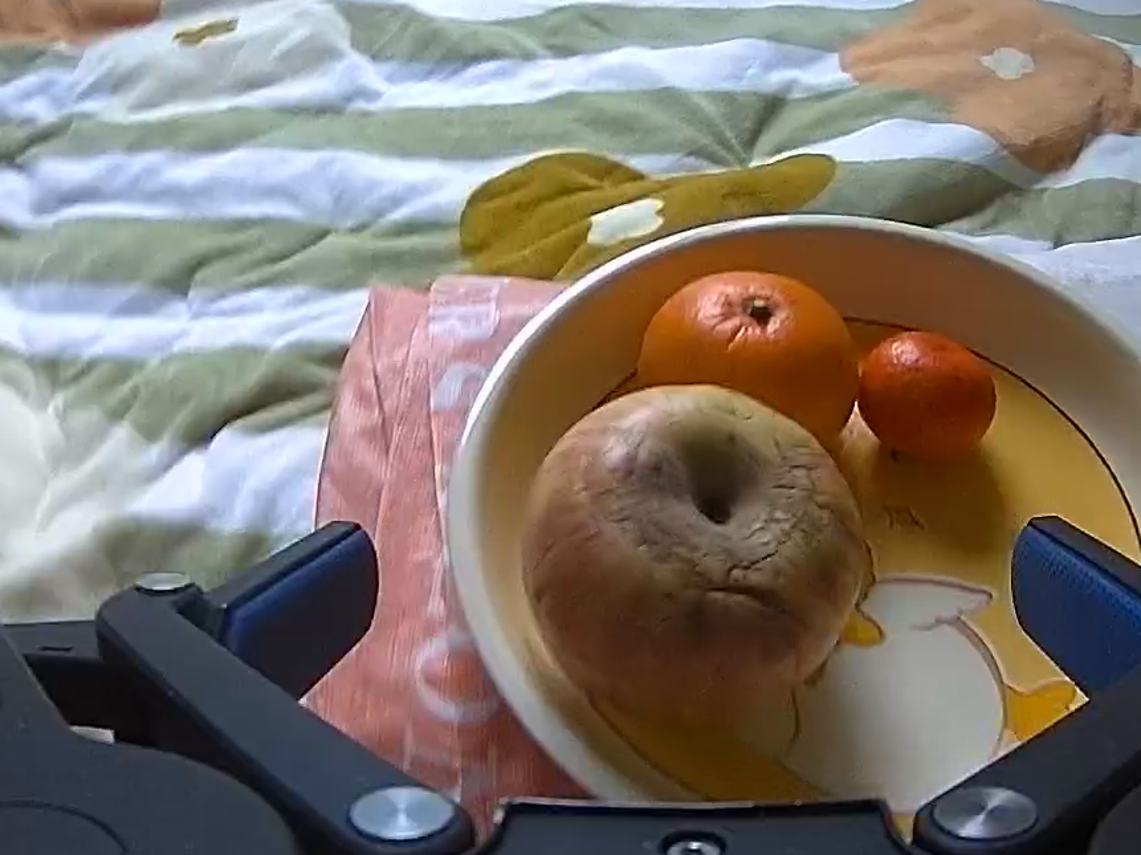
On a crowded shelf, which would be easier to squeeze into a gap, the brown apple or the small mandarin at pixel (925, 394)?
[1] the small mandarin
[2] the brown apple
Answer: 1
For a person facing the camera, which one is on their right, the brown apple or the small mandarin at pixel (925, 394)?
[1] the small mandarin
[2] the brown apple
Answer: 2
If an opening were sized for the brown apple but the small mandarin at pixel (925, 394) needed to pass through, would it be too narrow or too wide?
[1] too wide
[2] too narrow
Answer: 1
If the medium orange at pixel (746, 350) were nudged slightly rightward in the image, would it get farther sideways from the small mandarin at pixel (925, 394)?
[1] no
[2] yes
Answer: 1
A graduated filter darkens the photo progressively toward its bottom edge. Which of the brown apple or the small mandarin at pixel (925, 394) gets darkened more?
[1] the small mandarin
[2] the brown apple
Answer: 2
